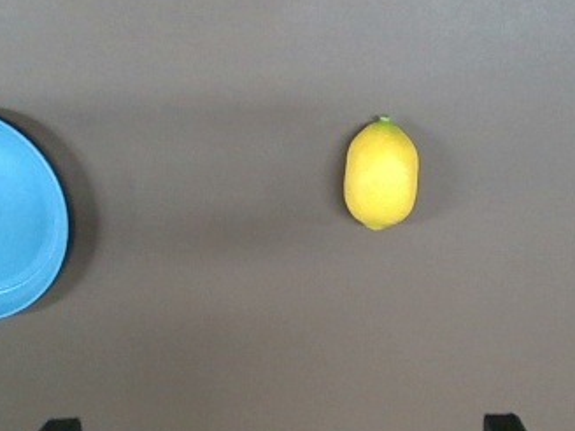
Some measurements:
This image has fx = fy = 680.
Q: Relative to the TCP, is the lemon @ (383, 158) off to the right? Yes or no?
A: yes
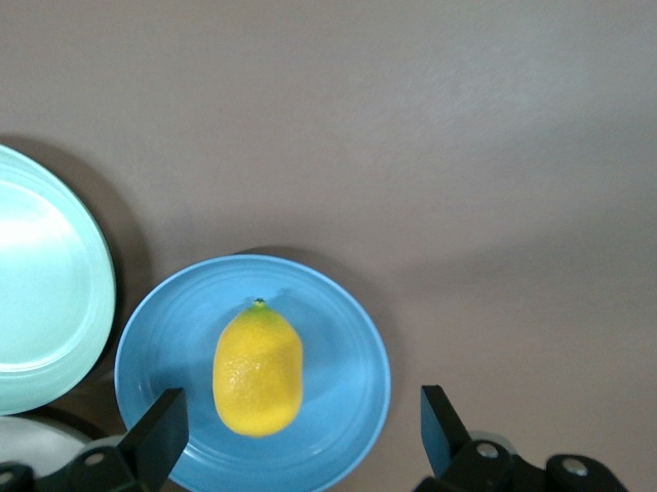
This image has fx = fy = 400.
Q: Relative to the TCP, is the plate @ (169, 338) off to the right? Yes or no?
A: no
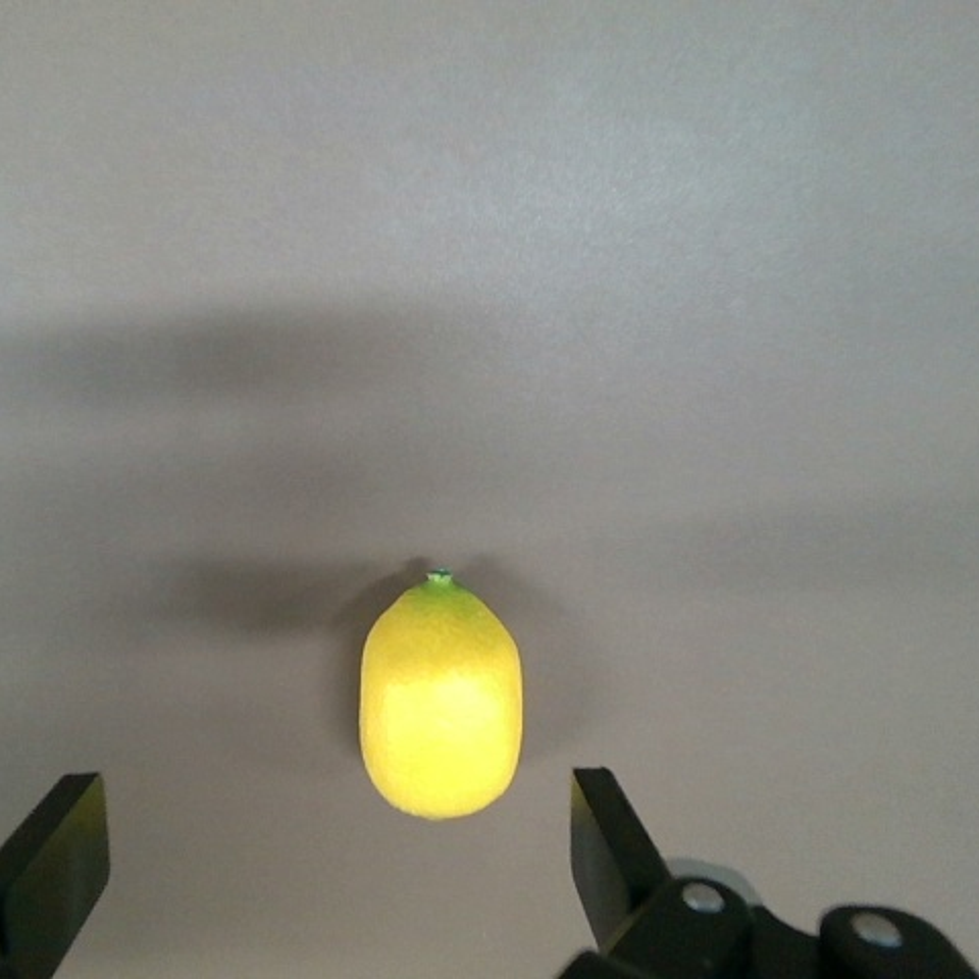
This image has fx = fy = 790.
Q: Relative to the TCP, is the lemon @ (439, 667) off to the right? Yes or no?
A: yes
